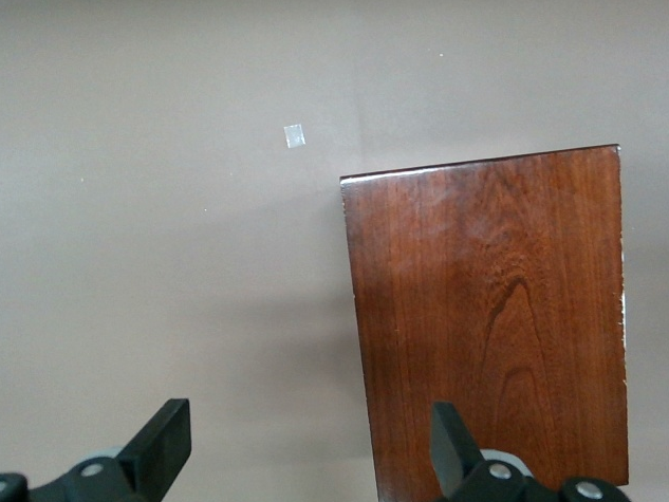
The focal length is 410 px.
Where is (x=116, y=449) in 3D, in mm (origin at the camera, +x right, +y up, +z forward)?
(-343, -313, 637)

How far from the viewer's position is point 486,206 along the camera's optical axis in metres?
0.376

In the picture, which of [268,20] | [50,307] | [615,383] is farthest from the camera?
[50,307]

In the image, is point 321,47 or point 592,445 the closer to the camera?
point 592,445

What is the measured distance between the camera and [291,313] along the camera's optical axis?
23.87 inches

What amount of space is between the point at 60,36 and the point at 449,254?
59.7 centimetres

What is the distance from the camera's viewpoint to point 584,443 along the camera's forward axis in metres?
0.403

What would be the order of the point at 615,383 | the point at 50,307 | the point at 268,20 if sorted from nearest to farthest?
the point at 615,383, the point at 268,20, the point at 50,307

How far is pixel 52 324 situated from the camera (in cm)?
61.6

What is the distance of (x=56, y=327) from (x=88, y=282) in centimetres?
8.8

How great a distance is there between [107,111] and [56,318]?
1.040 feet

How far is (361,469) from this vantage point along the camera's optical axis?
63.4 centimetres

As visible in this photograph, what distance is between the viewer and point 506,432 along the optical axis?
1.321ft

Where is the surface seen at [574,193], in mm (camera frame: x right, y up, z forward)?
(220, 52, 373)

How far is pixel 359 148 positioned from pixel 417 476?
41.1 cm

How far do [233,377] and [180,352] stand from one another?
0.088m

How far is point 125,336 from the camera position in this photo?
616 mm

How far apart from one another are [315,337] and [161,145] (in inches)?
13.96

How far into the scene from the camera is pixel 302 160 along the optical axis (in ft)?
1.900

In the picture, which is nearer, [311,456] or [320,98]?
[320,98]

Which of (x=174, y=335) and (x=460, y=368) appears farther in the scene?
(x=174, y=335)

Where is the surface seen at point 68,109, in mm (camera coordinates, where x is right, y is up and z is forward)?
(-375, 200, 577)

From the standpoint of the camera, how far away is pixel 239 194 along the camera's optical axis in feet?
1.926
